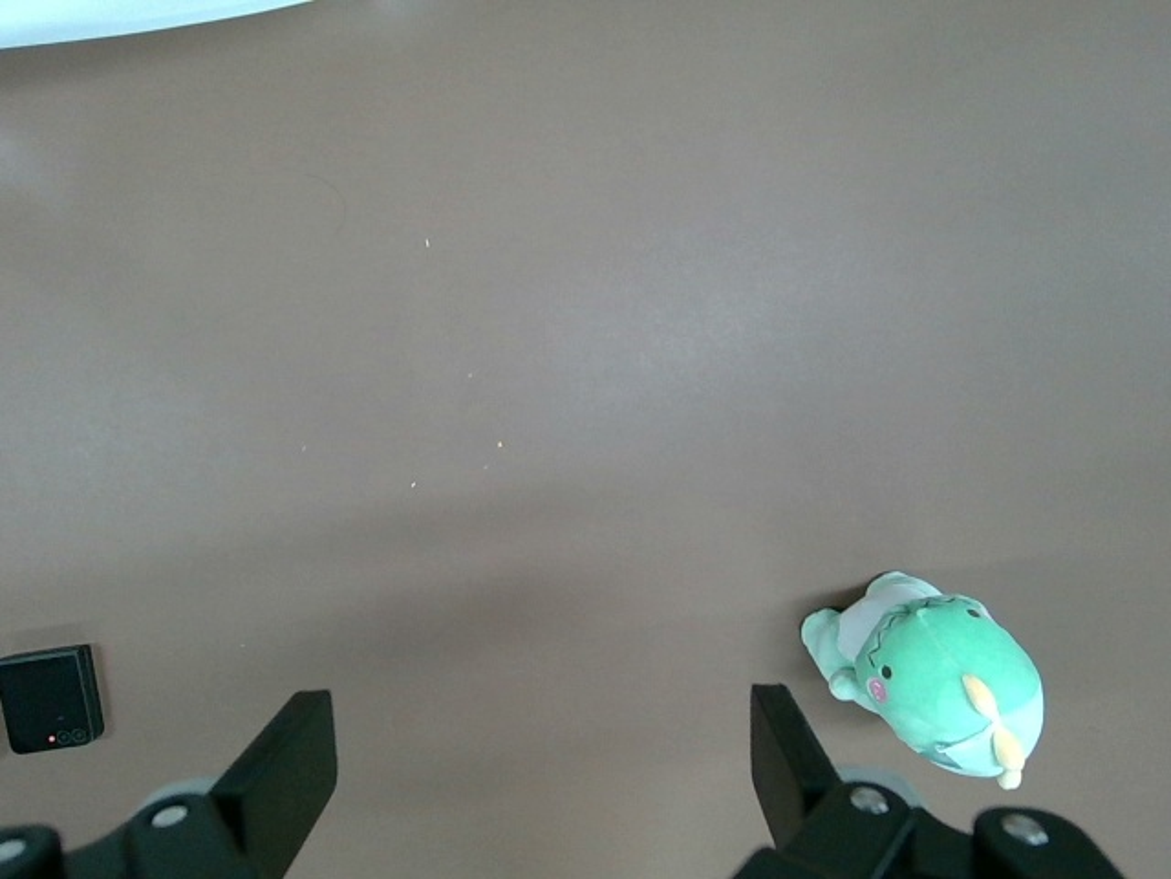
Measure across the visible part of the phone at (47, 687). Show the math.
Actual size ≈ 8.9 cm
Opposite edges: (42, 650), (58, 749)
Size in the image = √((58 − 42)² + (749 − 650)²) = 100 px
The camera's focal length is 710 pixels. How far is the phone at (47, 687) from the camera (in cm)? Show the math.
Distance from the camera = focal length × actual size / size in the image = 710 × 8.9 / 100 = 63.2 cm
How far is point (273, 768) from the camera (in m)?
0.120
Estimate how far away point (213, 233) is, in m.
0.586
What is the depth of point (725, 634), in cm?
60.6
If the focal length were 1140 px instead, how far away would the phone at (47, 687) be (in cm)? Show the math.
Distance from the camera = focal length × actual size / size in the image = 1140 × 8.9 / 100 = 101.5 cm
